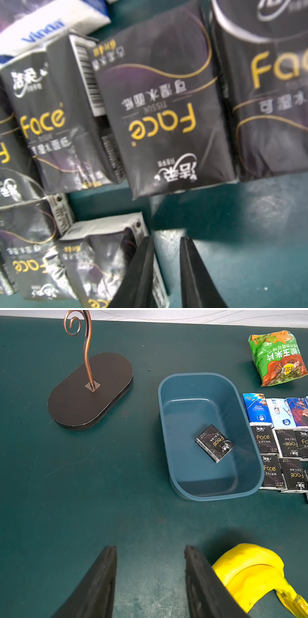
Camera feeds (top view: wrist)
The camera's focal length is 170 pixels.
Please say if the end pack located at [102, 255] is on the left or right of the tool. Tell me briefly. Pretty sure it's left.
